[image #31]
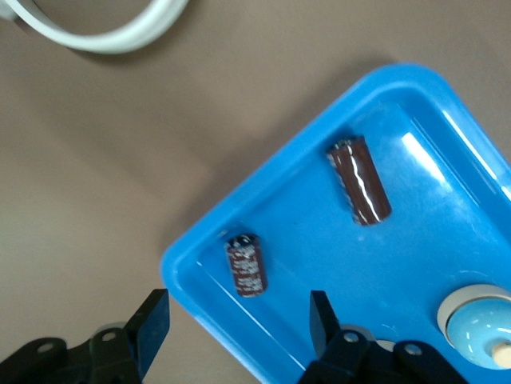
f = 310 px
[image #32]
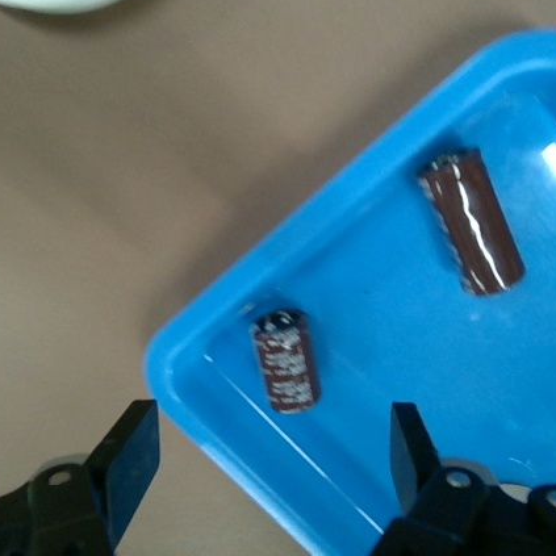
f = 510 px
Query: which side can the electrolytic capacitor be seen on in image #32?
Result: right
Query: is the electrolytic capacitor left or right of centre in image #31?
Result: right
